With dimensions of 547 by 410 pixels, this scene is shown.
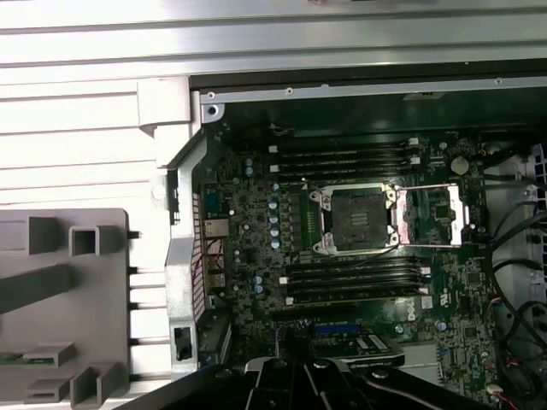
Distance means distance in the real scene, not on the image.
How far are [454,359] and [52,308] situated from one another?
44.1 centimetres

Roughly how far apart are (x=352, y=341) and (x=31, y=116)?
1.387 feet

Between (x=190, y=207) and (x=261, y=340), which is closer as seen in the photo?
(x=190, y=207)

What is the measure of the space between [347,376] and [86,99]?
15.75 inches

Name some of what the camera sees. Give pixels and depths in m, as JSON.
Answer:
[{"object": "square socket", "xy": [355, 219], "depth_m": 0.363}, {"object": "green motherboard", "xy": [255, 257], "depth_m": 0.361}]

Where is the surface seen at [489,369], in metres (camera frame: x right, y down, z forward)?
(0.235, 0.174, 0.363)

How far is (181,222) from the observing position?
226 mm

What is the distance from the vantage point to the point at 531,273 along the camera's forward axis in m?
0.380

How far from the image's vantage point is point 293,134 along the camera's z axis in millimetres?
358

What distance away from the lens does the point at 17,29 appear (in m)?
0.381

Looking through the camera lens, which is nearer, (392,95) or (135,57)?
(392,95)

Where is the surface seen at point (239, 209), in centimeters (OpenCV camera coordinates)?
(-3.5, 0.0, 36.2)

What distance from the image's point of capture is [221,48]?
38.3 cm

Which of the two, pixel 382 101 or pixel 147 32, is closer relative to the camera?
pixel 382 101

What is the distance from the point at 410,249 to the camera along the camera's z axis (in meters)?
0.366

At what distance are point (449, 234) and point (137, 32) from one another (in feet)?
1.364

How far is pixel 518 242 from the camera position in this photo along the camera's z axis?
0.382 meters

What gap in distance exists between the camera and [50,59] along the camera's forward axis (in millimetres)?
381
